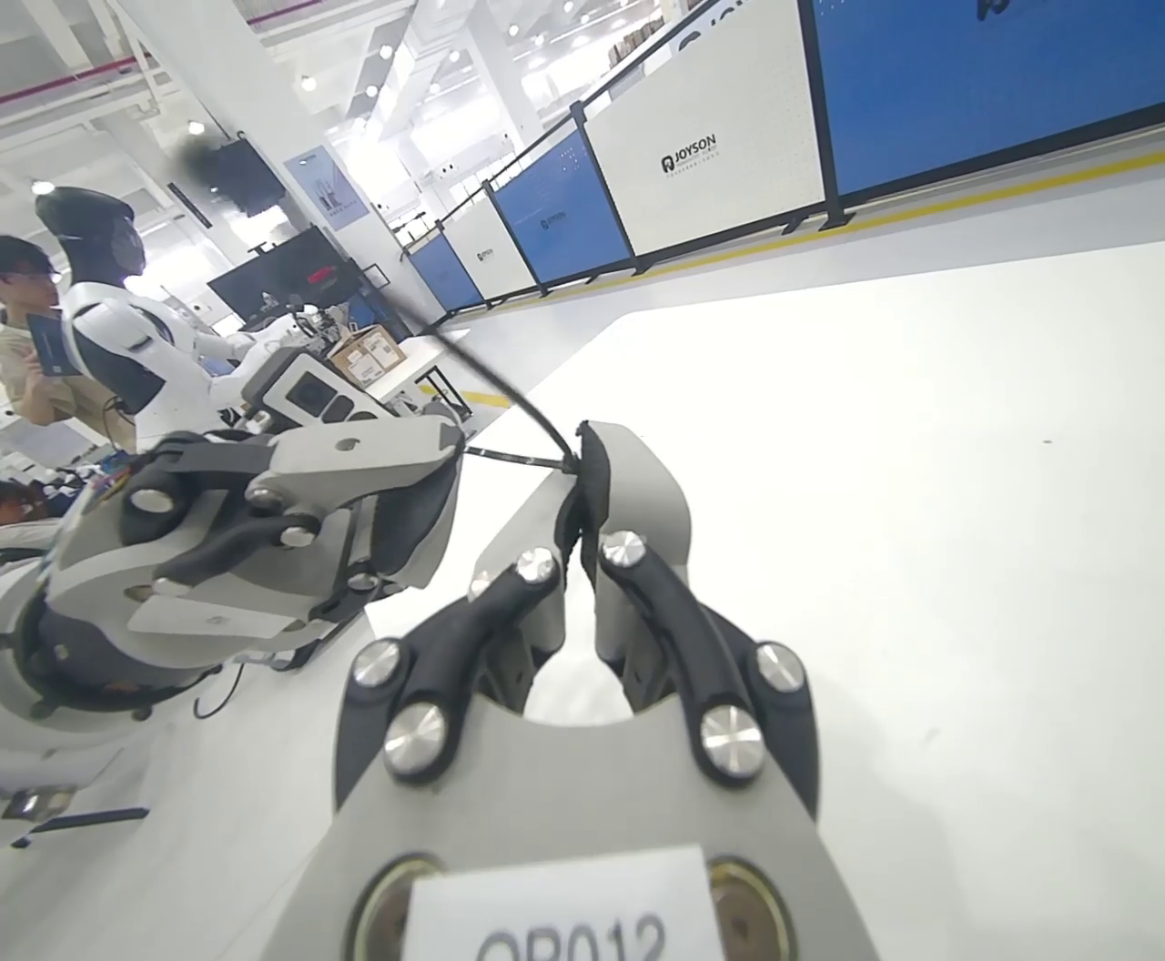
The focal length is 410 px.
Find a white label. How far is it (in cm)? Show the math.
Location: (644, 905)
Edge pixels: (410, 903), (711, 903)
Apparent size = 711 − 410 = 301 px
Actual size ≈ 3.3 cm
Distance = focal length × actual size / apparent size = 410 × 3.3 / 301 = 4.5 cm
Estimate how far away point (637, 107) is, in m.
1.978
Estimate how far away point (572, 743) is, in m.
0.059
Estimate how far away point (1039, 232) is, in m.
1.209
